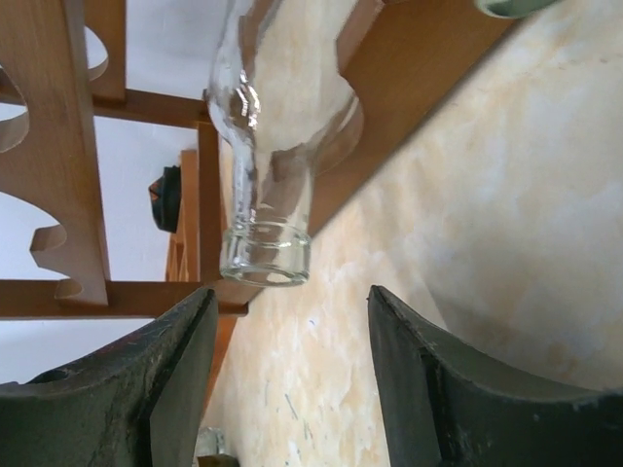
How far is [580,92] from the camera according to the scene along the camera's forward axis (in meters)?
0.10

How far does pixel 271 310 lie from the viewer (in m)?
0.32

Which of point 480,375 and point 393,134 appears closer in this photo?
point 480,375

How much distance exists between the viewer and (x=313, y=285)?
249mm

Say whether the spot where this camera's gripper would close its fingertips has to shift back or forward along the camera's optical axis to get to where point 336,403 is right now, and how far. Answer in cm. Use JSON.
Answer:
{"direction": "forward", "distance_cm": 6.4}

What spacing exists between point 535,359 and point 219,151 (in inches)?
15.43

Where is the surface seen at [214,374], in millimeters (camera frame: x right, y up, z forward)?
(-114, -166, 493)

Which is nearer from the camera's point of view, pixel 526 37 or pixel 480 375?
pixel 480 375

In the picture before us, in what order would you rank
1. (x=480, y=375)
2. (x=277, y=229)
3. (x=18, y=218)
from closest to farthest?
(x=480, y=375) < (x=277, y=229) < (x=18, y=218)

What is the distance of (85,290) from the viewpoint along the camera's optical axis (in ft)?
0.96

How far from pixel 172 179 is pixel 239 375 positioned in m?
0.27

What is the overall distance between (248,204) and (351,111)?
0.05 metres

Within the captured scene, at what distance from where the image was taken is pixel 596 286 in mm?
97

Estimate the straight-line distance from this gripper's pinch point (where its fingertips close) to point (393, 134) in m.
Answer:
0.07

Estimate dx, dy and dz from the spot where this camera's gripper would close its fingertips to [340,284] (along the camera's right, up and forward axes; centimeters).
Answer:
(2.1, -0.5, 6.8)

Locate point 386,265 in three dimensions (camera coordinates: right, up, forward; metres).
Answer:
(0.032, -0.013, 0.178)

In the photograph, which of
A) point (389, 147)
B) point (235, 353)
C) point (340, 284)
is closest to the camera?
point (389, 147)

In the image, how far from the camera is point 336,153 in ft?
0.53

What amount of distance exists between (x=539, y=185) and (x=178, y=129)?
1.685 feet

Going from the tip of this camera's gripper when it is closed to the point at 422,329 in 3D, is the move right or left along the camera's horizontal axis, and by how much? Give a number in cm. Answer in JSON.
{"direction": "right", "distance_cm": 3.3}

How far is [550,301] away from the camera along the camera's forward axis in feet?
0.35

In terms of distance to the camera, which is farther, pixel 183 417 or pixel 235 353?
pixel 235 353

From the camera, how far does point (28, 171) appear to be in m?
0.16

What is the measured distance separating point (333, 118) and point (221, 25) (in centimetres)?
38.8

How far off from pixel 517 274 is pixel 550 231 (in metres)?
0.01

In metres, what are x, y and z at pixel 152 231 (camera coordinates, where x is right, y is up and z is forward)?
(-0.254, 0.004, 0.668)

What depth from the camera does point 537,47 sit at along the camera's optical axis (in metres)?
0.12
